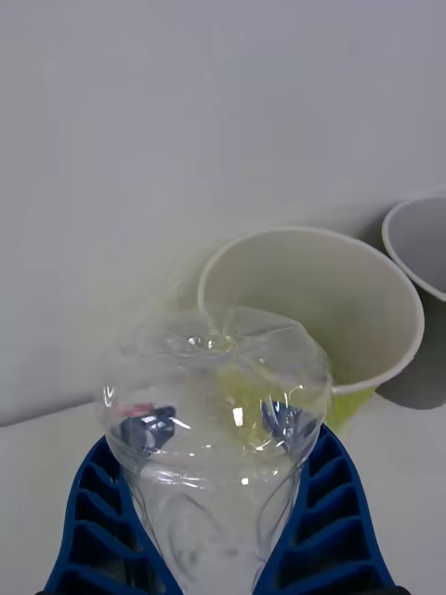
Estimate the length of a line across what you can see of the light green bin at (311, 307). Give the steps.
Physical span ≈ 20.7 cm
Edges: (230, 242), (412, 358)
Apparent span = √((412 − 230)² + (358 − 242)²) = 216 px
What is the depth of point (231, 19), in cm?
26.8
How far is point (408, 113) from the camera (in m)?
0.369
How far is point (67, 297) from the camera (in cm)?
38.6
